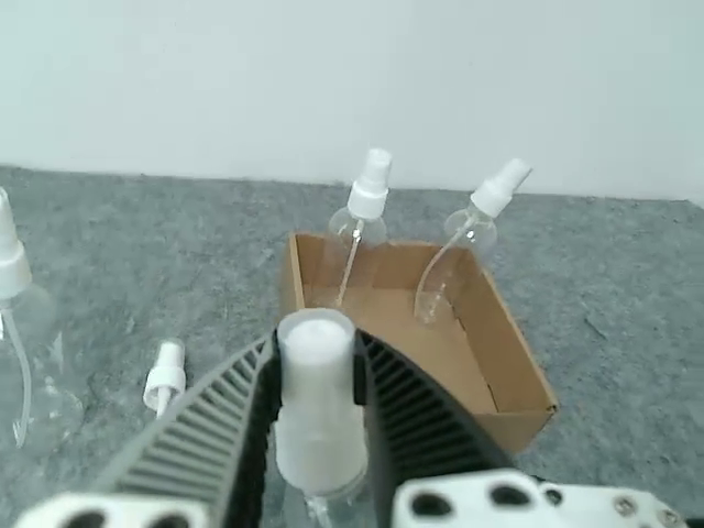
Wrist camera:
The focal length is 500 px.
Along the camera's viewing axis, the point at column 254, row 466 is 4 inches out.
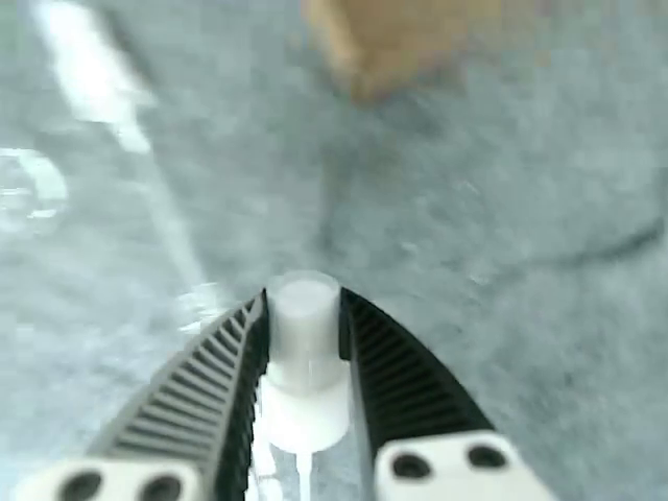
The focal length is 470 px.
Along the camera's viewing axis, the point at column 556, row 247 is 7 inches out.
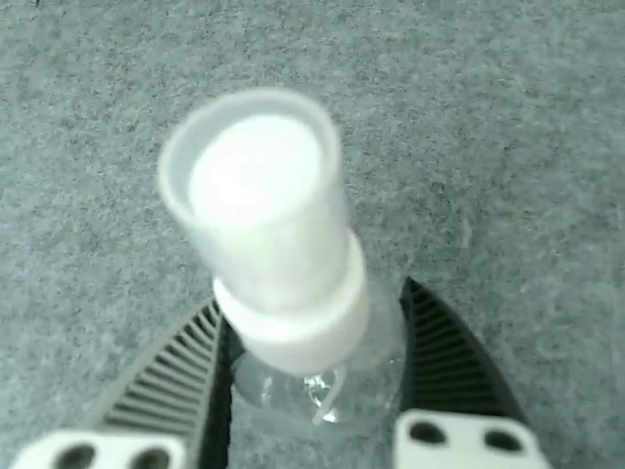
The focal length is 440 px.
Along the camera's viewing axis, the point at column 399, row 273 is 8 inches out.
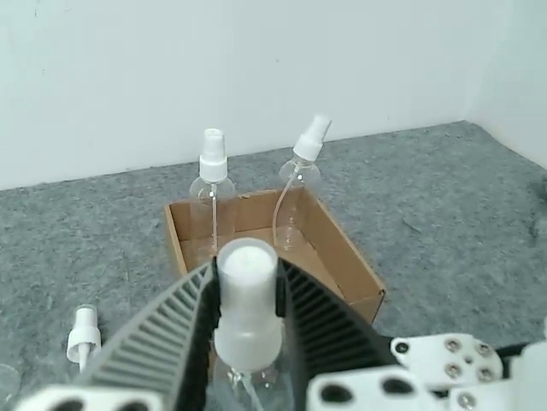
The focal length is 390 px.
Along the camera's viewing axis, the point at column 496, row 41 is 31 inches out.
